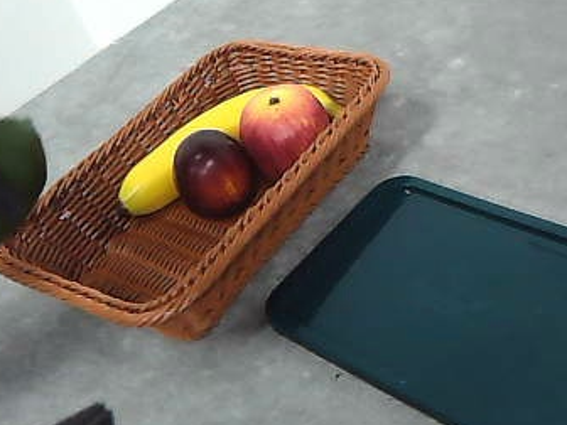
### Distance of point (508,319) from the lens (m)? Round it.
0.46 m from the camera.

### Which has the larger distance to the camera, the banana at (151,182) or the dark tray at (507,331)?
The banana is the farther one.

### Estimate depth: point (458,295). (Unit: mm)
Close to 489 mm.

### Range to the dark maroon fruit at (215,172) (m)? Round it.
Around 0.58 m.

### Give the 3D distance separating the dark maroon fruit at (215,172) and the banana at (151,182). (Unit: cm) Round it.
Looks like 6 cm.

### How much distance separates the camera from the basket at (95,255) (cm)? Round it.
63 cm.

